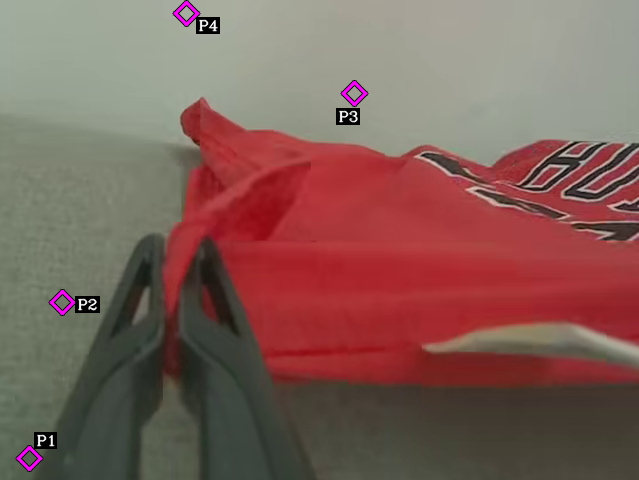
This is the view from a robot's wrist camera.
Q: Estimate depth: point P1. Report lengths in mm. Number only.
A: 119
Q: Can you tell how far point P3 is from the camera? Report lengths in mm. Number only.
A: 472
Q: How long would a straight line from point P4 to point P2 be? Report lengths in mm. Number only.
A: 297
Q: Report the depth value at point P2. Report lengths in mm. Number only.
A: 164
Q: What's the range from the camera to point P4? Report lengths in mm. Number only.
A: 394
